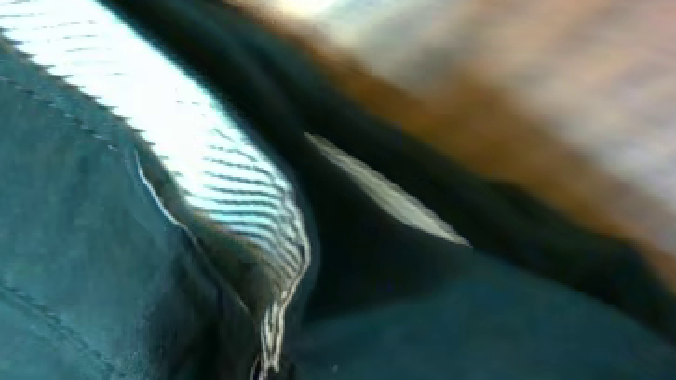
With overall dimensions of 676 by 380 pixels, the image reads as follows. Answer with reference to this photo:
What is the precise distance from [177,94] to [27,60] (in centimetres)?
3.3

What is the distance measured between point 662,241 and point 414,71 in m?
0.055

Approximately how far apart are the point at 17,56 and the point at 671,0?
113mm

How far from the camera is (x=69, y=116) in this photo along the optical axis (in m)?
0.110

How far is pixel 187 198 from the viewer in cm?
10.9

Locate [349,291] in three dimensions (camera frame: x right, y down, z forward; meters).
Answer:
(0.002, 0.019, 0.112)

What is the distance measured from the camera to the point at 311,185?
0.109 meters

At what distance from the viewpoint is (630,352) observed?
0.370ft

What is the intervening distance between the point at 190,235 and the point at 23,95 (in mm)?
43

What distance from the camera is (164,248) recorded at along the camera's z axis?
0.114 m

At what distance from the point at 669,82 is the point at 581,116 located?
0.045 ft

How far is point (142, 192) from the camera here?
11.2cm

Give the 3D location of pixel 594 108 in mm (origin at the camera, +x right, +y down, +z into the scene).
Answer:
(44, -14, 113)

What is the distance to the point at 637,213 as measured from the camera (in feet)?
0.389

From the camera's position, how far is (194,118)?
10.2 centimetres

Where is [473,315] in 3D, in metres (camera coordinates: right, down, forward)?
(0.024, 0.023, 0.112)

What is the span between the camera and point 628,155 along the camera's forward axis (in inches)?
4.51

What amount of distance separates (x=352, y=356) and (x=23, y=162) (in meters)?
0.075
